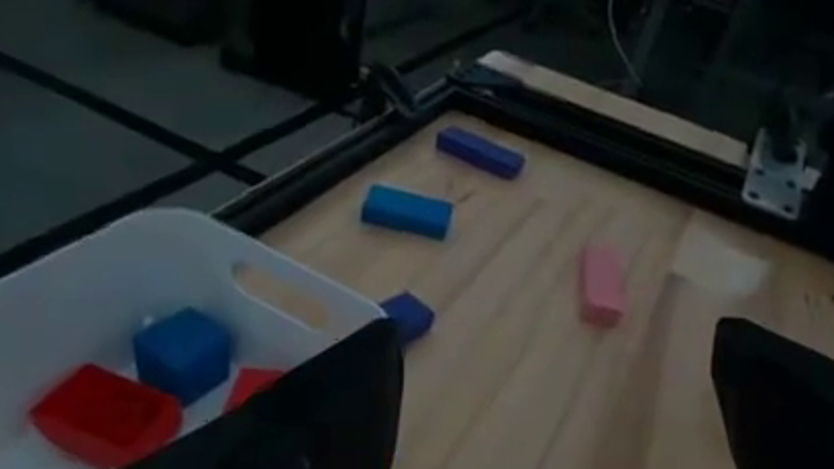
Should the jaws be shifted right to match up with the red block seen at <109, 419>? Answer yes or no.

no

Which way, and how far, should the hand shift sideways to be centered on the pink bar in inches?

2.2 in right

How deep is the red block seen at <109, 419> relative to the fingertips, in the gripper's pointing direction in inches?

5.4 in

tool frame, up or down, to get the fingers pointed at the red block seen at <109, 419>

down

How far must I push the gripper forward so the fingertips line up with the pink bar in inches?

13.0 in

